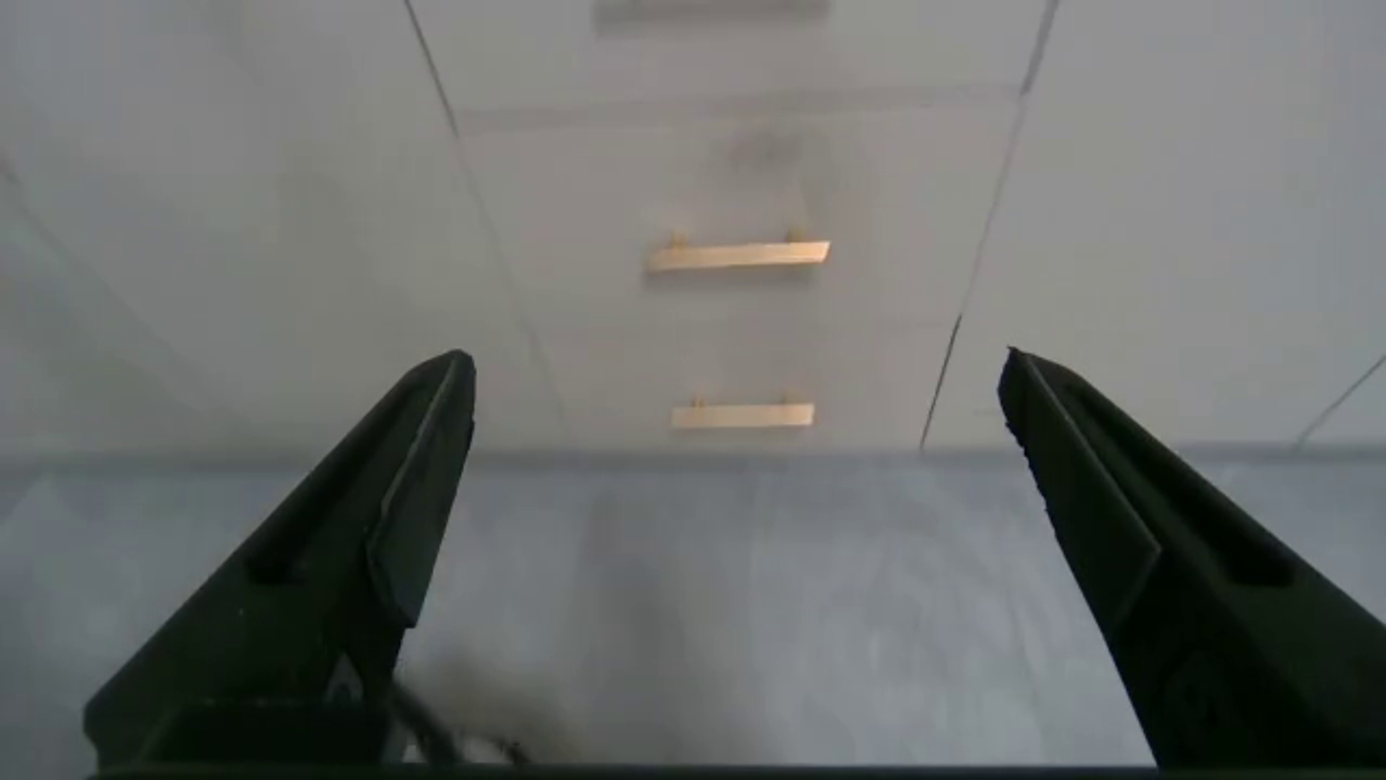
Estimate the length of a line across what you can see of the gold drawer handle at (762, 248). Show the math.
Actual span ≈ 15.1 cm
Opposite edges: (650, 254), (827, 246)
Apparent span = √((827 − 650)² + (254 − 246)²) = 177 px
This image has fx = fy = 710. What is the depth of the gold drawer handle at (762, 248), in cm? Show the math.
Distance from the camera = focal length × actual span ÷ apparent span = 710 × 15.1 ÷ 177 = 60.6 cm
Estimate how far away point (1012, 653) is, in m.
0.753
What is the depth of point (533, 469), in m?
0.908
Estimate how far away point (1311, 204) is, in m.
0.568
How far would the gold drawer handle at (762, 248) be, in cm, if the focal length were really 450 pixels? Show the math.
Distance from the camera = focal length × actual span ÷ apparent span = 450 × 15.1 ÷ 177 = 38.4 cm
